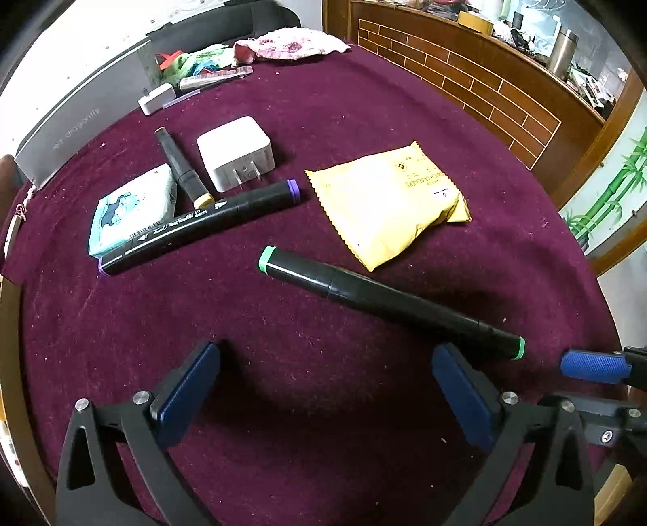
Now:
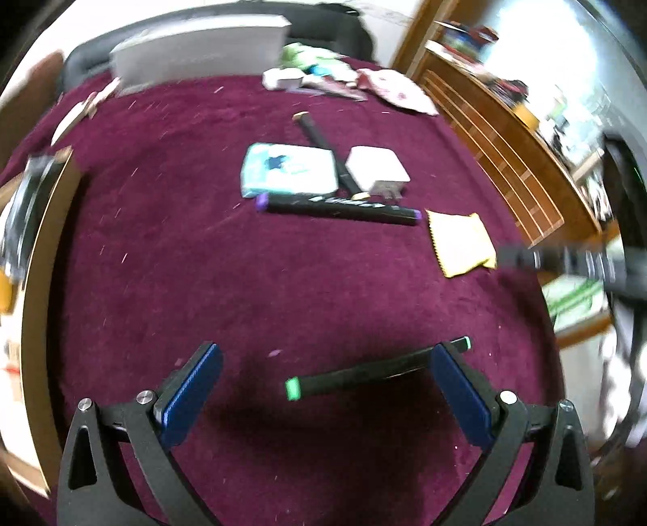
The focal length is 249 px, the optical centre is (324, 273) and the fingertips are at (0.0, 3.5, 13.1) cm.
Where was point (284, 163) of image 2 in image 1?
[119, 207]
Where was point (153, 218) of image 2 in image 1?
[51, 316]
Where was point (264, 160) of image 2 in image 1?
[101, 215]
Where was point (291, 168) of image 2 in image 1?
[123, 211]
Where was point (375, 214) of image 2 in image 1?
[221, 218]
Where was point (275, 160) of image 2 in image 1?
[113, 206]
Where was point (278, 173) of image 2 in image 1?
[109, 227]
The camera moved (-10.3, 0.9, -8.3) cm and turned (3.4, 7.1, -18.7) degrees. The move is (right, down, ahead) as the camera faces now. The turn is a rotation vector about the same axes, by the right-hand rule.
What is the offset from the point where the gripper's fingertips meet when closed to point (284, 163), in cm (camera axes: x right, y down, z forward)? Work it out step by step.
Match in image 1: (119, 207)
Lens distortion: too large to triangulate
Depth ≈ 19.2 cm
Right of the camera ≈ -3.3 cm
Down from the camera ≈ -9.2 cm
From the fingertips = (right, down, depth) - fingertips = (-3.3, -9.2, 19.2) - (0.0, 3.5, 13.1) = (-3.3, -12.7, 6.1) cm
Between the fingers? no
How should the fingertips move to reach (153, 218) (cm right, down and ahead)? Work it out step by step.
Match in image 1: (51, 316)
Lens distortion: too large to triangulate
Depth ≈ 16.0 cm
Right of the camera ≈ -13.6 cm
Down from the camera ≈ -4.4 cm
From the fingertips = (right, down, depth) - fingertips = (-13.6, -4.4, 16.0) - (0.0, 3.5, 13.1) = (-13.6, -7.9, 2.9) cm
Between the fingers? no
